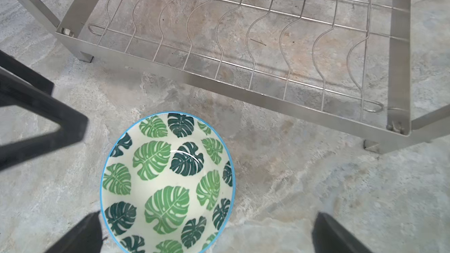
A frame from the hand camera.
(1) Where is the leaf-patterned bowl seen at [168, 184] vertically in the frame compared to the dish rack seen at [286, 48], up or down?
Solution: Down.
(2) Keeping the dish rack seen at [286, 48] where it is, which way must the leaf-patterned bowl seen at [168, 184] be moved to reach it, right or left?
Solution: Right.
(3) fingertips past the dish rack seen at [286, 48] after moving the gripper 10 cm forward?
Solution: No.
